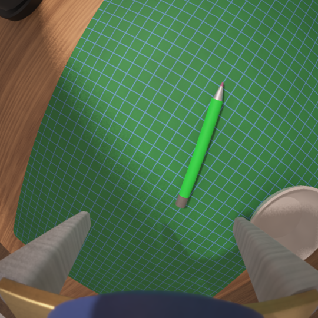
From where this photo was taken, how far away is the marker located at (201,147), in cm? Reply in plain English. The depth is 20.8 cm.
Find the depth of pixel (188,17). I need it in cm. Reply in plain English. It's about 18.5 cm away.
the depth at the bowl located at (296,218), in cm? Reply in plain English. Somewhere near 22.1 cm.
